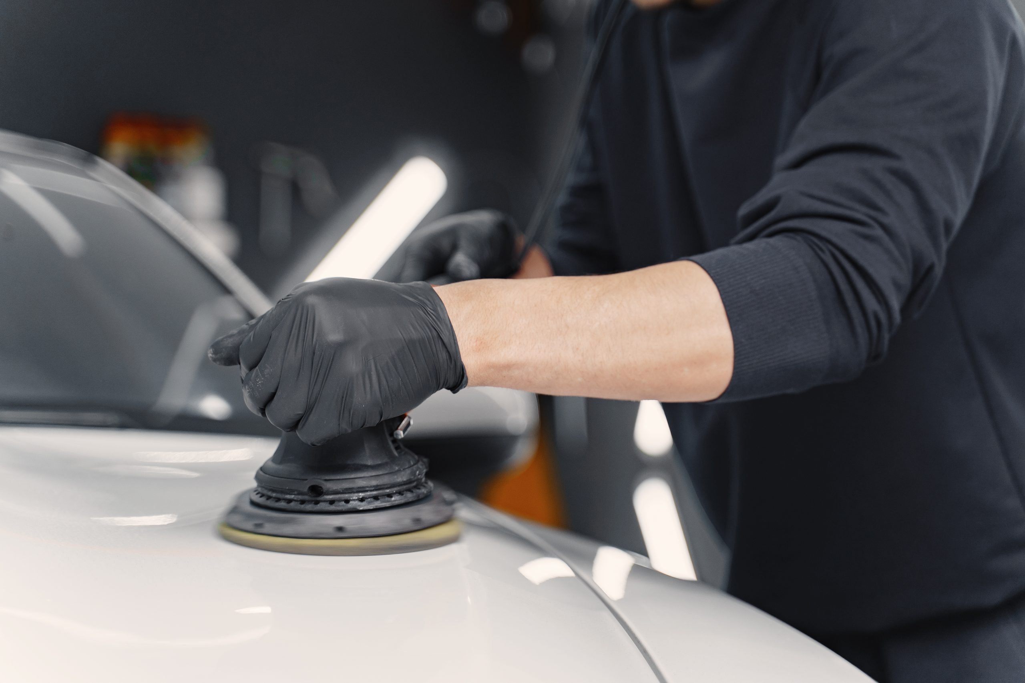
**Which is more close to camera, the spot at pixel (x=925, y=353) or the polisher backing plate at (x=348, y=544)?**
polisher backing plate at (x=348, y=544)

**Depth estimate for the black nitrile glove at (x=344, y=355), please. Use centimetres.**
61.8

**Work out how much farther the spot at pixel (x=814, y=519) lies from the camera than the spot at pixel (x=816, y=311) does. Use centimetres.**
23.6

**Quick one: depth of the black rubber polisher housing? Use centimetres.**
67.3

**What's the depth of the ribbed shirt cuff in this frame? Use centimetres.**
67.2

**Straight-line distance, the ribbed shirt cuff at (x=772, y=314) to the spot at pixel (x=925, y=353)? Use centimetres.**
22.7

